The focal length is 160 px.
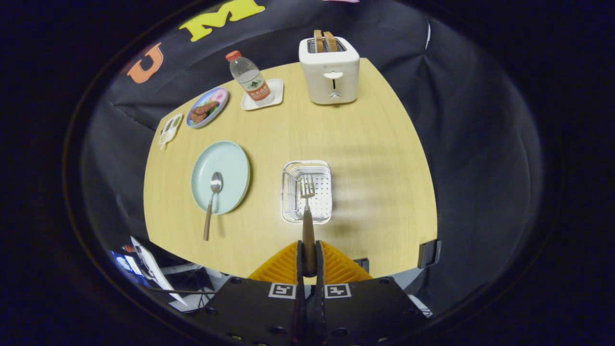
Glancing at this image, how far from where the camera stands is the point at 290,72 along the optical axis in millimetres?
430

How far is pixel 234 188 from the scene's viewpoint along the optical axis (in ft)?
1.104

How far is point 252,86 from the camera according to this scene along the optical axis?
30.0 cm

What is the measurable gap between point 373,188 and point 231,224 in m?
0.340

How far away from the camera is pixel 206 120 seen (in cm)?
39.1

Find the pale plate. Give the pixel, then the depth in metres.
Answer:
(230,158), 0.356 metres

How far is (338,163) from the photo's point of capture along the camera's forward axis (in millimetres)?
332

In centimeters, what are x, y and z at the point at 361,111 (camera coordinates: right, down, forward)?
(12.9, -19.5, 36.1)

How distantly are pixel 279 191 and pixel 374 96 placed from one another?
401mm

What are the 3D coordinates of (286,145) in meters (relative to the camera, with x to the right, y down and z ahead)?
(-0.060, -0.082, 0.356)

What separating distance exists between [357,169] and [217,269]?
482mm

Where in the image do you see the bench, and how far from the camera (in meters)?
(375,144), 0.334 meters

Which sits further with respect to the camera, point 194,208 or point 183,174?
point 183,174

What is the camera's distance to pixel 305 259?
0.109m

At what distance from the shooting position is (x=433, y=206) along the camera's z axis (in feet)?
0.915

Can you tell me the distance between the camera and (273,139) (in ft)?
1.197

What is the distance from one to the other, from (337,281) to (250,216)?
29.6 cm

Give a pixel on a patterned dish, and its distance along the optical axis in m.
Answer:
(207,106), 0.405 m

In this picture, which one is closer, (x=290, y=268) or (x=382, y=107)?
(x=290, y=268)

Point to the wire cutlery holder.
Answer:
(288, 192)

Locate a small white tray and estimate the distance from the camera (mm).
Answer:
[276, 91], 402 mm

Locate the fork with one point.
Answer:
(308, 212)

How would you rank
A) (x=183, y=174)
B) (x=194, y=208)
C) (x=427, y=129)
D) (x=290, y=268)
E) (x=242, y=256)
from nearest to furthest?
1. (x=290, y=268)
2. (x=242, y=256)
3. (x=194, y=208)
4. (x=183, y=174)
5. (x=427, y=129)
